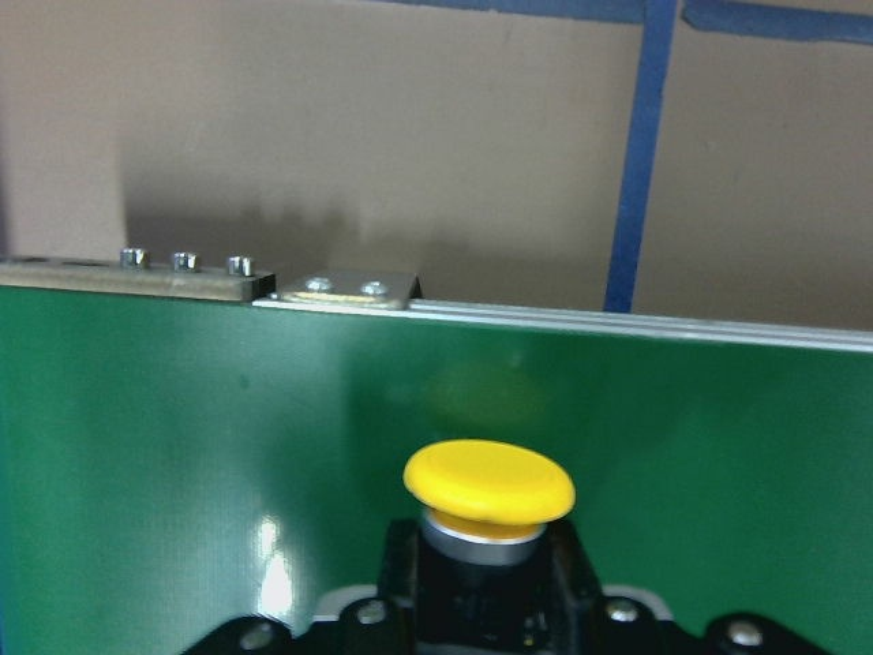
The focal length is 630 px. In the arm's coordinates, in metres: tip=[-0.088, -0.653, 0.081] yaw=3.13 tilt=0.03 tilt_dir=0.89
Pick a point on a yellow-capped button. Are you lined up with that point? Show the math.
Yellow-capped button: pixel (489, 483)
Going straight down, the gripper lands at: (489, 557)
Offset right in the image ≈ -0.001 m
Offset up in the image ≈ 0.027 m
Image right, in the arm's axes = (cos(yaw), sin(yaw)) = (cos(3.13), sin(3.13)) = (-1.000, 0.012)
Image up, in the arm's axes = (-sin(yaw), cos(yaw)) = (-0.012, -1.000)
Move = offset right · image right + offset up · image up = -0.001 · (-1.000, 0.012) + 0.027 · (-0.012, -1.000) = (0.001, -0.027) m
New position = tip + move = (-0.088, -0.653) + (0.001, -0.027) = (-0.087, -0.680) m
Distance to move = √(0.001² + (-0.027)²) = 0.027 m
Lined up (within 0.02 m)? 0.027 ≥ 0.02, so no
